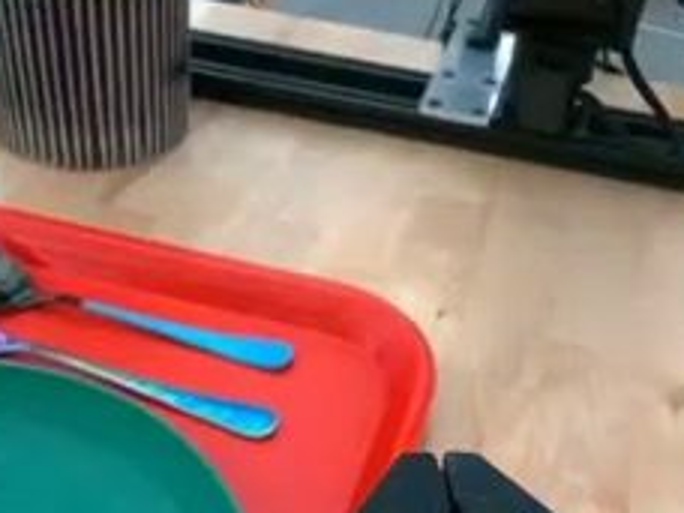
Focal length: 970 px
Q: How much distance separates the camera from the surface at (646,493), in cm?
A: 42.8 cm
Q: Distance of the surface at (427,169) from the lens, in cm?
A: 65.6 cm
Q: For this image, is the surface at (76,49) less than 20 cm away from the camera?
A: no
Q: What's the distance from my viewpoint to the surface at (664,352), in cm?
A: 51.4 cm
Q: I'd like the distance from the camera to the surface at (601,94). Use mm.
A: 769 mm
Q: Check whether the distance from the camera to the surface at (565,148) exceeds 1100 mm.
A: no
